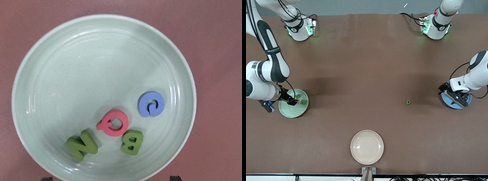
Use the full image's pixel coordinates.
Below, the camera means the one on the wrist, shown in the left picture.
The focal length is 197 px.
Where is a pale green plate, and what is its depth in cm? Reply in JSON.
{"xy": [103, 101], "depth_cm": 23.2}
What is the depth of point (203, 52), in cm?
22.9
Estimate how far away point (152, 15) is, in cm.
21.1
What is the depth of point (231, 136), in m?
0.27
